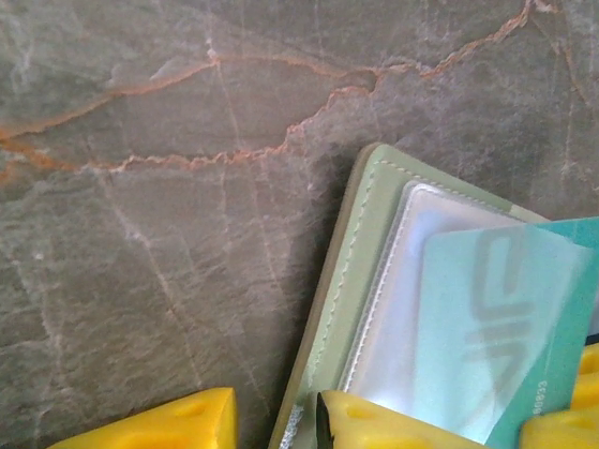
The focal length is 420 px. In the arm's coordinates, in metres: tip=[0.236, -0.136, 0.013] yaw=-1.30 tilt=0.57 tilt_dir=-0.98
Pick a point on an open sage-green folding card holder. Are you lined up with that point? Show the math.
Open sage-green folding card holder: pixel (348, 279)
Going straight down, the gripper lands at: (278, 414)
Error right in the image ≈ 0.016 m
Error up in the image ≈ 0.030 m
Image right, in the arm's axes = (cos(yaw), sin(yaw)) = (cos(-1.30), sin(-1.30)) = (0.267, -0.964)
Image up, in the arm's axes = (-sin(yaw), cos(yaw)) = (0.964, 0.267)
Move = error right × image right + error up × image up = 0.016 × (0.267, -0.964) + 0.030 × (0.964, 0.267) = (0.033, -0.007) m
New position = tip + move = (0.236, -0.136) + (0.033, -0.007) = (0.269, -0.143) m
Length of the move = √(0.033² + (-0.007)²) = 0.034 m
Lined up (within 0.02 m)? 0.034 ≥ 0.02, so no
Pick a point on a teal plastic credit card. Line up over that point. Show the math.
Teal plastic credit card: pixel (563, 290)
Going straight down, the gripper lands at: (278, 414)
Error right in the image ≈ 0.083 m
Error up in the image ≈ 0.018 m
Image right, in the arm's axes = (cos(yaw), sin(yaw)) = (cos(-1.30), sin(-1.30)) = (0.267, -0.964)
Image up, in the arm's axes = (-sin(yaw), cos(yaw)) = (0.964, 0.267)
Move = error right × image right + error up × image up = 0.083 × (0.267, -0.964) + 0.018 × (0.964, 0.267) = (0.040, -0.075) m
New position = tip + move = (0.236, -0.136) + (0.040, -0.075) = (0.276, -0.211) m
Length of the move = √(0.040² + (-0.075)²) = 0.085 m
Lined up before moving (within 0.02 m)? 0.085 ≥ 0.02, so no
